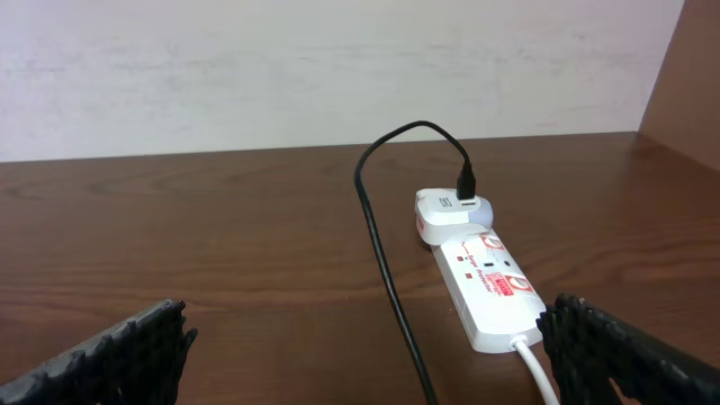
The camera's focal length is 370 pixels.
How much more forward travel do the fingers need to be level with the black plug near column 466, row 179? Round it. It's 10 in.
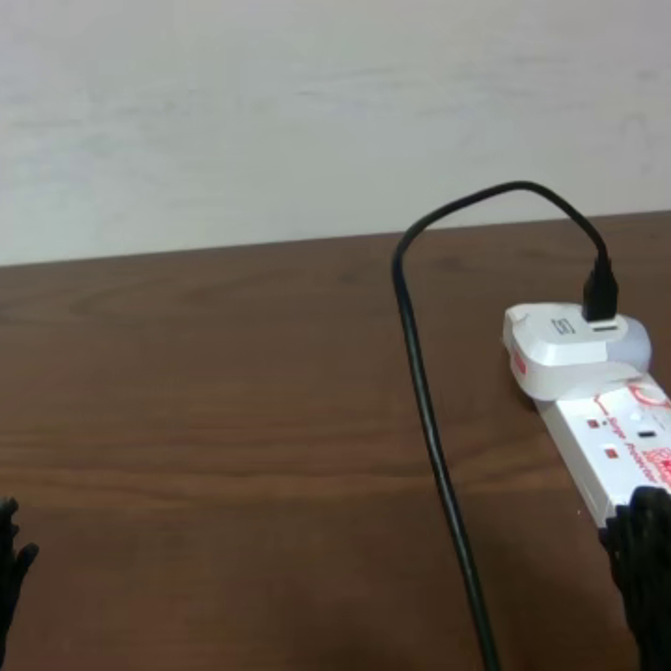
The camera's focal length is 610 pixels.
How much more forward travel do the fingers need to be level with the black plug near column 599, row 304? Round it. It's 9 in.
